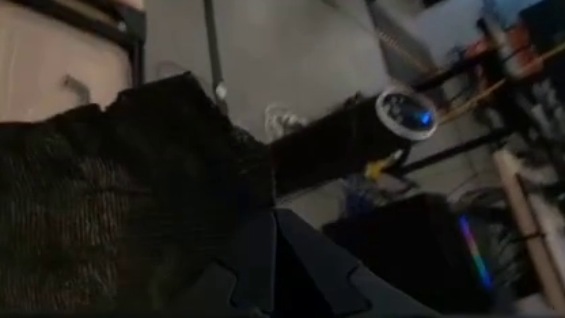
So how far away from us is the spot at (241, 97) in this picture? 7.5 ft.
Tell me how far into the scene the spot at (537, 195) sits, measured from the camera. 7.1 ft.
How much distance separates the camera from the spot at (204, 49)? 7.2 ft.
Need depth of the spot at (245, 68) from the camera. 7.8 ft.
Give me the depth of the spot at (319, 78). 9.9 ft.
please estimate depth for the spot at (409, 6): 16.3 ft.
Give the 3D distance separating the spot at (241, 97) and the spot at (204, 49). 1.0 ft.
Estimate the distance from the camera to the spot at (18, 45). 1.7 ft.
